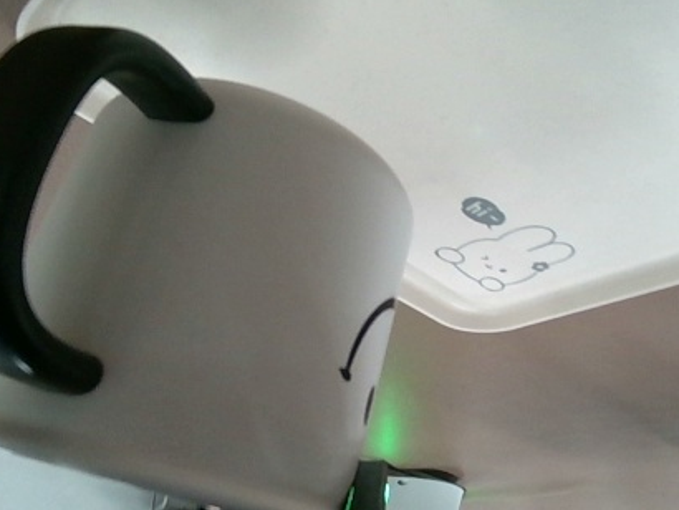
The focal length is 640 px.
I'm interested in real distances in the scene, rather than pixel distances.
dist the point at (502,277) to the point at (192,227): 27.2 centimetres.
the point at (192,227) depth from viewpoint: 12.5 centimetres.
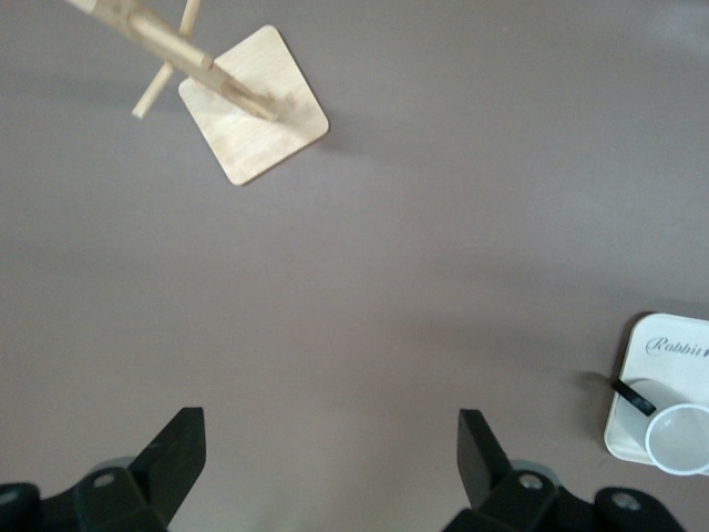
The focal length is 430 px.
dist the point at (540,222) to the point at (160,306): 56.8 centimetres.
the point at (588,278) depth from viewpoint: 59.5 centimetres.
